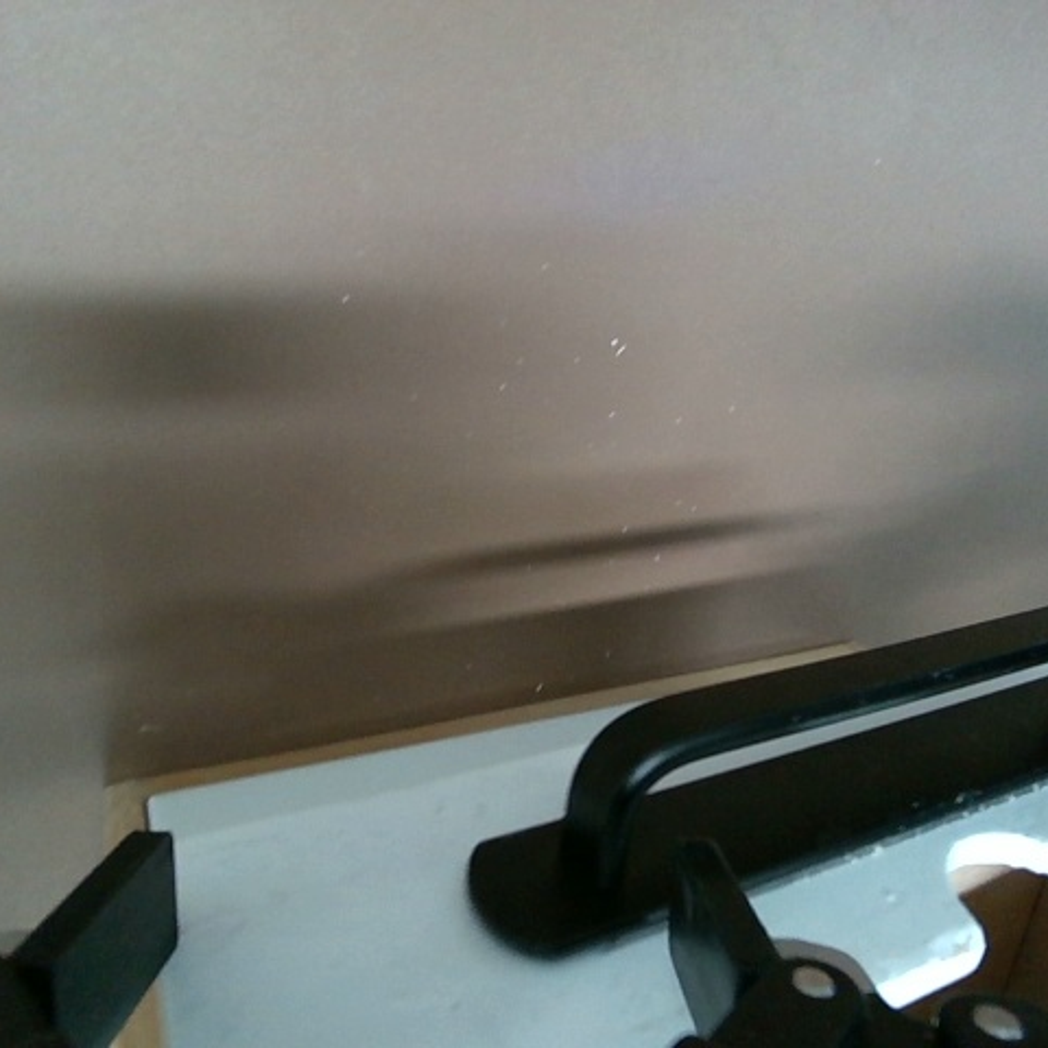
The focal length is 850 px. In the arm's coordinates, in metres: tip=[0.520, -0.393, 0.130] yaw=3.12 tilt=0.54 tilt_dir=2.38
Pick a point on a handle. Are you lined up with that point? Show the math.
Handle: pixel (660, 736)
Going straight down, the gripper lands at: (273, 567)
Error right in the image ~ 0.062 m
Error up in the image ~ 0.000 m
Image right, in the arm's axes = (cos(yaw), sin(yaw)) = (cos(3.12), sin(3.12)) = (-1.000, 0.022)
Image up, in the arm's axes = (-sin(yaw), cos(yaw)) = (-0.022, -1.000)
Move = error right * image right + error up * image up = 0.062 * (-1.000, 0.022) + 0.000 * (-0.022, -1.000) = (-0.062, 0.001) m
New position = tip + move = (0.520, -0.393) + (-0.062, 0.001) = (0.458, -0.392) m
Distance to move = sqrt((-0.062)**2 + 0.001**2) = 0.062 m
Lined up (within 0.02 m)? 0.062 >= 0.02, so no
